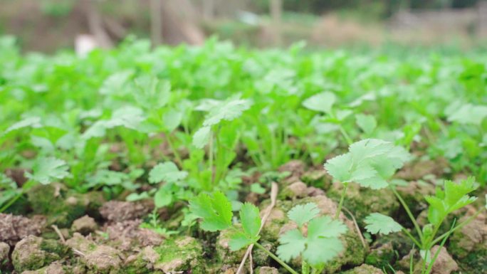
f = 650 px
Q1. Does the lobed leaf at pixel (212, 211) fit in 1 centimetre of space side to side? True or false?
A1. False.

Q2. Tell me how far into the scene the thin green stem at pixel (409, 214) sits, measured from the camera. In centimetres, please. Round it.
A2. Around 34 centimetres.

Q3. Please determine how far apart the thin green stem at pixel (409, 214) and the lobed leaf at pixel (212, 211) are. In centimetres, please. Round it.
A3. It comes to 11 centimetres.

